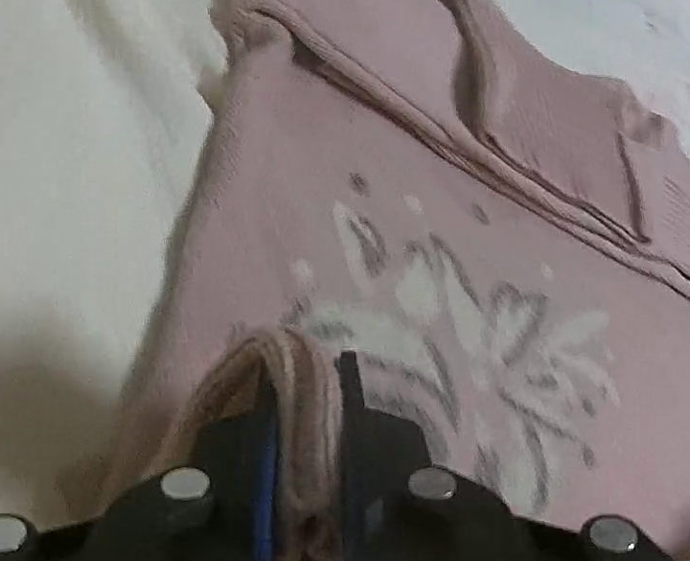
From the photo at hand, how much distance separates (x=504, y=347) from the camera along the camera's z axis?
27.7 centimetres

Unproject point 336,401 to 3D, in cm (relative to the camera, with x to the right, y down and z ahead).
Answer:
(-0.1, 2.3, 11.1)

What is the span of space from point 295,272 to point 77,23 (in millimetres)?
127

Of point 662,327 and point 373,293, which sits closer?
point 373,293

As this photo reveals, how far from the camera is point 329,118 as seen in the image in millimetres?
259

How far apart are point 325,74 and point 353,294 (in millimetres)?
110

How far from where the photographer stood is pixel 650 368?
0.357 m

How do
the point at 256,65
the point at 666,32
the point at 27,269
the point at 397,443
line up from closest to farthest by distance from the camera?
the point at 397,443 < the point at 27,269 < the point at 256,65 < the point at 666,32

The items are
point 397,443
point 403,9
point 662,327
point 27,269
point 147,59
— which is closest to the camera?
point 397,443

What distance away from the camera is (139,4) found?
8.30 inches

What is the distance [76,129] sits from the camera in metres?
0.182

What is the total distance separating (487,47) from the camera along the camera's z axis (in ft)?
1.154

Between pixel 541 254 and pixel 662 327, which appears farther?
pixel 662 327

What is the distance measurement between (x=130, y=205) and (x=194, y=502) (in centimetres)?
13.5

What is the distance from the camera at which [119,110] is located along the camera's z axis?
194 mm

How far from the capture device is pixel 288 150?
234 mm

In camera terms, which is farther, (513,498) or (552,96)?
(552,96)

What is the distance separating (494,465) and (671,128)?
417 millimetres

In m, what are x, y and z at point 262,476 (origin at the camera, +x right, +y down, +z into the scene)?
(-0.012, 0.030, 0.085)

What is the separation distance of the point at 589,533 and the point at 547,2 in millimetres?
509

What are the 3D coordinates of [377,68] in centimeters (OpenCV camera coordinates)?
(1.7, -10.7, 28.6)

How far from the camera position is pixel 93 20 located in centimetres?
19.5

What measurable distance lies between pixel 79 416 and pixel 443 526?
12.3 cm
